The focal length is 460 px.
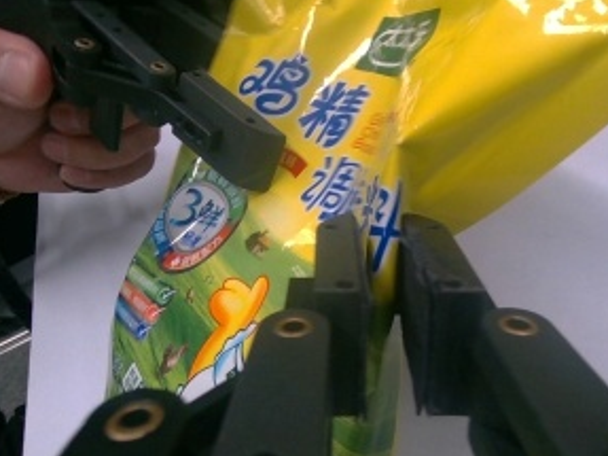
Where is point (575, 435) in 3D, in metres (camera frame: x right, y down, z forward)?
(0.029, 0.023, 0.048)

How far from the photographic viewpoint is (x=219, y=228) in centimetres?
16.7

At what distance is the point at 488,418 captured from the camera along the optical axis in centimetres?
6.8

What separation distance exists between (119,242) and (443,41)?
216 millimetres

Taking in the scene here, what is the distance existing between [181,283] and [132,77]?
7.3cm

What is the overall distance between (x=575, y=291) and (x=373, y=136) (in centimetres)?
10.4

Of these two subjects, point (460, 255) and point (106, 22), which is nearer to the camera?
point (460, 255)

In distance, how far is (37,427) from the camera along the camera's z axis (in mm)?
193

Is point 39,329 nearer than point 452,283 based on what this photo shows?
No

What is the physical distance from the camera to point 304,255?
0.128 meters

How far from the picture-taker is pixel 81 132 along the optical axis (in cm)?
20.9

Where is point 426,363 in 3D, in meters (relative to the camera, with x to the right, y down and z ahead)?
(0.021, 0.023, 0.078)

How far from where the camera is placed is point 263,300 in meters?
0.132

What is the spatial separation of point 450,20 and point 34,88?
0.478 feet

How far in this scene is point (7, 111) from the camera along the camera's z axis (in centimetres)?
20.0

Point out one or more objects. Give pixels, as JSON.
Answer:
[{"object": "pouch", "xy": [401, 104]}]

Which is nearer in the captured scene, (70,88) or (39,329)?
(70,88)

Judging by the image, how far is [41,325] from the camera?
0.238 metres
